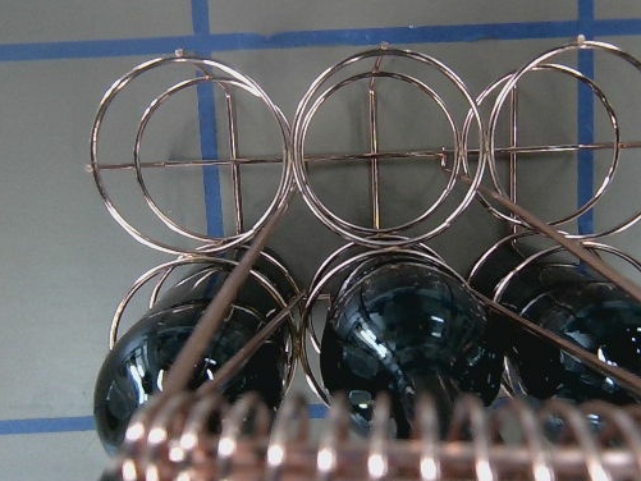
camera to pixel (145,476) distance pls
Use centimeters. 13.9 centimeters
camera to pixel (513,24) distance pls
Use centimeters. 36.1 centimeters
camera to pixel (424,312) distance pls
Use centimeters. 21.3 centimeters
